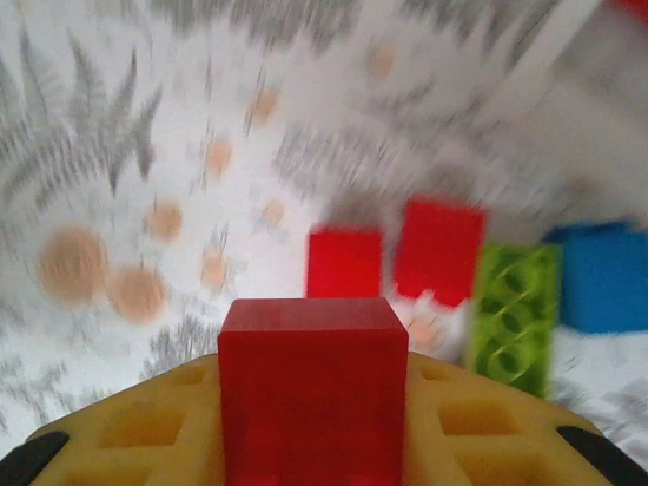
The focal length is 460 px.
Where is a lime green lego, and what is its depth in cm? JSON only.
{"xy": [517, 294], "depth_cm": 18.9}
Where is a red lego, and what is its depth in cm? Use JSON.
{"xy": [313, 368], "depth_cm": 7.2}
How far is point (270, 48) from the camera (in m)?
0.240
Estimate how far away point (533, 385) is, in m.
0.183
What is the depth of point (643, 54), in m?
0.209
